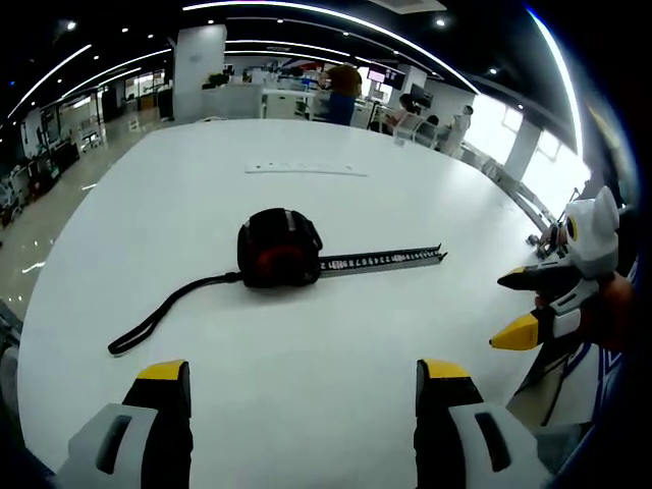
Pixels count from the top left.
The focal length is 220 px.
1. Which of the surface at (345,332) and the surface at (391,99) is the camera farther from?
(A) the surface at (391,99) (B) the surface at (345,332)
(A)
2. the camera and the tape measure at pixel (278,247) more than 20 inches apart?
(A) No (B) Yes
(A)
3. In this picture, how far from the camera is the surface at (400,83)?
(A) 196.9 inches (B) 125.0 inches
(B)
